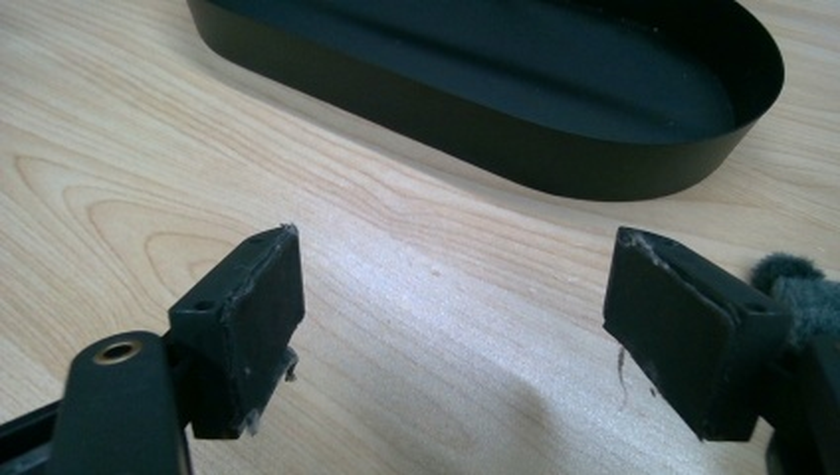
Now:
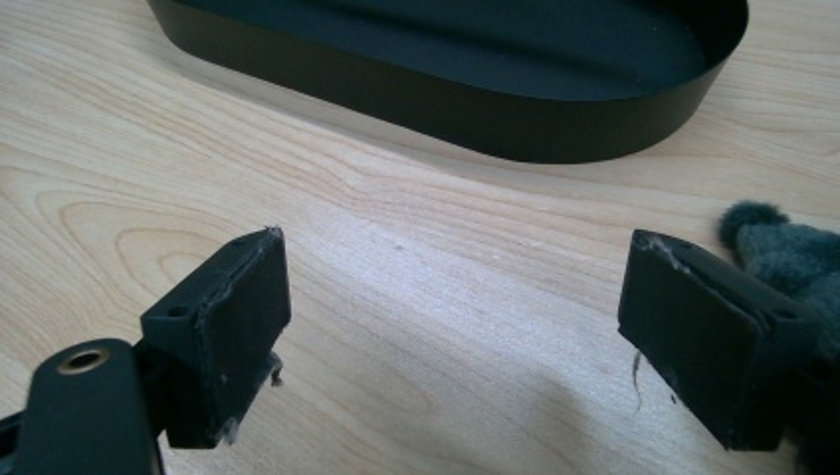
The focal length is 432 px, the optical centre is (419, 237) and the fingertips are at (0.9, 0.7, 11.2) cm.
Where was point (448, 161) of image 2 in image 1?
[486, 189]
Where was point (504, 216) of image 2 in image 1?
[540, 249]
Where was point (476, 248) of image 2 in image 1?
[512, 279]
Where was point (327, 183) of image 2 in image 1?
[364, 201]
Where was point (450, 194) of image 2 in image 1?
[487, 223]
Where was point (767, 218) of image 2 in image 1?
[803, 272]
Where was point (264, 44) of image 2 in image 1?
[306, 57]
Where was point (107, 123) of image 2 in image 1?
[140, 122]
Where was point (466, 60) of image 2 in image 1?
[501, 89]
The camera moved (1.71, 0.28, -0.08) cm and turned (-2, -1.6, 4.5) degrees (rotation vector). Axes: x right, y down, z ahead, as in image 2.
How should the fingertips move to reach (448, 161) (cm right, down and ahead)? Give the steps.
Match in image 1: (486, 189)
Lens distortion: small
With the camera's turn undone = (486, 189) rotated by (2, 1.6, -4.5) degrees = (494, 168)
Shift in x = 494 − 448 = 46 px
Pixels from centre = 494 − 419 = 75 px
Depth = (focal length × move right − pixels from centre × move ahead) ÷ shift = (432 × 1.71 − 75 × (-0.08)) ÷ 46 = (738.72 − (-6)) ÷ 46 = 744.72 ÷ 46 = 16.2 cm
Right of the camera = (x − centre x) × depth ÷ focal length = (448 − 419) × 16.2 ÷ 432 = 1.1 cm
Down from the camera = (y − centre y) × depth ÷ focal length = (161 − 237) × 16.2 ÷ 432 = -2.9 cm
Offset = (right, down, depth) − fingertips = (1.1, -2.9, 16.2) − (0.9, 0.7, 11.2) = (0.2, -3.6, 5.0) cm
Is that point where the fingertips would close? no
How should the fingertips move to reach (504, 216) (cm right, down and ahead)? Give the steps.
Match in image 1: (540, 249)
Lens distortion: small
With the camera's turn undone = (540, 249) rotated by (2, 1.6, -4.5) degrees = (553, 224)
Shift in x = 553 − 504 = 49 px
Pixels from centre = 553 − 419 = 134 px
Depth = (focal length × move right − pixels from centre × move ahead) ÷ shift = (432 × 1.71 − 134 × (-0.08)) ÷ 49 = (738.72 − (-10.72)) ÷ 49 = 749.44 ÷ 49 = 15.3 cm
Right of the camera = (x − centre x) × depth ÷ focal length = (504 − 419) × 15.3 ÷ 432 = 3.0 cm
Down from the camera = (y − centre y) × depth ÷ focal length = (216 − 237) × 15.3 ÷ 432 = -0.7 cm
Offset = (right, down, depth) − fingertips = (3.0, -0.7, 15.3) − (0.9, 0.7, 11.2) = (2.1, -1.4, 4.1) cm
Is that point where the fingertips would close? no
